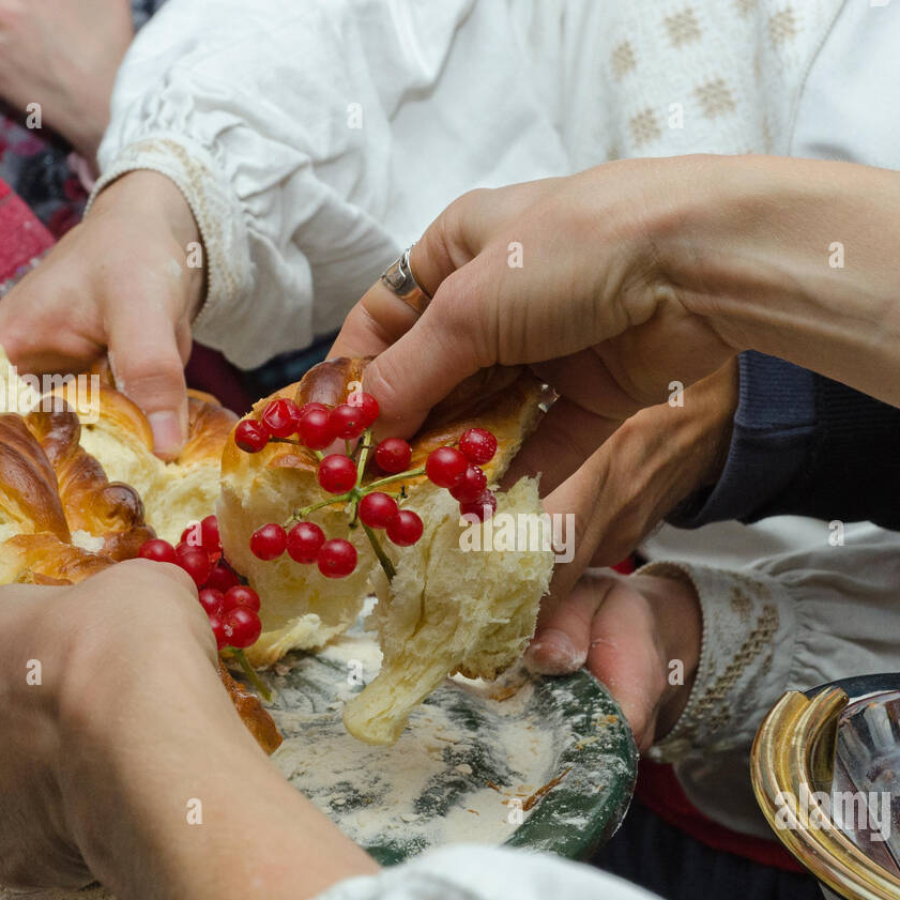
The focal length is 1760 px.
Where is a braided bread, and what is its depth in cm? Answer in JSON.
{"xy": [429, 571], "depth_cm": 71.6}
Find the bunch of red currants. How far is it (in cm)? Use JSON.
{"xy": [351, 473], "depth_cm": 69.3}
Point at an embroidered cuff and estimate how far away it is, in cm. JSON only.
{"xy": [206, 214], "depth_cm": 98.4}
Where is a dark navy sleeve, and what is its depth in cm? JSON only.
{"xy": [890, 473], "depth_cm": 91.5}
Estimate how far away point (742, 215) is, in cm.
68.8
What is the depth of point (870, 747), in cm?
75.1
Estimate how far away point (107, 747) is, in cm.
52.5
